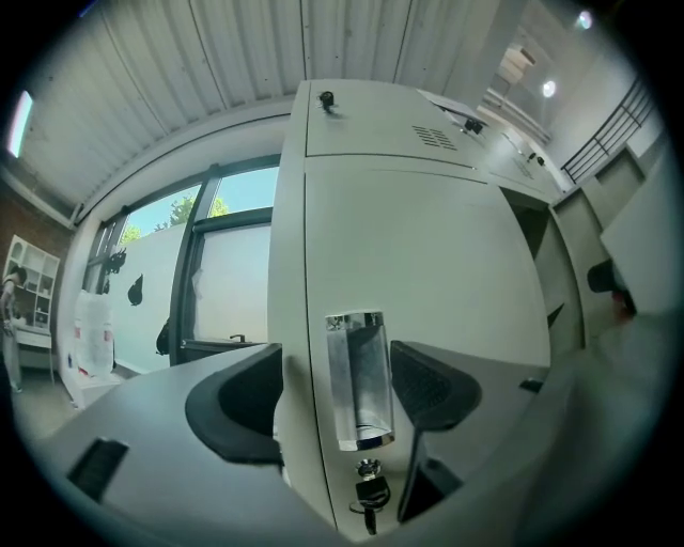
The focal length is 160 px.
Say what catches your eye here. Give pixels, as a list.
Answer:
- key [370, 498]

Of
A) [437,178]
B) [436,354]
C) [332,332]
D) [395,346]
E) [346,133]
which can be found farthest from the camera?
[346,133]

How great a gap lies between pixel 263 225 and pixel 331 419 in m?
1.091

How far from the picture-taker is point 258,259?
90.2 centimetres

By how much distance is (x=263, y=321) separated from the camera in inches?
31.02

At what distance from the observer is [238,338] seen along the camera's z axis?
0.746 meters

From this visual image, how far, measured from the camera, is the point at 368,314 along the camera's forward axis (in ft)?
0.378

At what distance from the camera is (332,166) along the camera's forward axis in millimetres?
165

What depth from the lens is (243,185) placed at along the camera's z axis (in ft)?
3.728

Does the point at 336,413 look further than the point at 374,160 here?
No

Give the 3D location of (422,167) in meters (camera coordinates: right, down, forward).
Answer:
(0.105, -0.131, 0.173)

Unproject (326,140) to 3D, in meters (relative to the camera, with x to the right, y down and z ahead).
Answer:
(-0.019, -0.173, 0.183)

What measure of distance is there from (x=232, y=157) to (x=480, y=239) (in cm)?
174.2

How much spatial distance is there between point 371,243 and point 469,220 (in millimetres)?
125

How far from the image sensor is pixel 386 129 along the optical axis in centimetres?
20.1

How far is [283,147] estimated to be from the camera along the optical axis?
0.177 meters

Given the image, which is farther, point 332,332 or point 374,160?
point 374,160

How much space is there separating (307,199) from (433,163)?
0.177 m
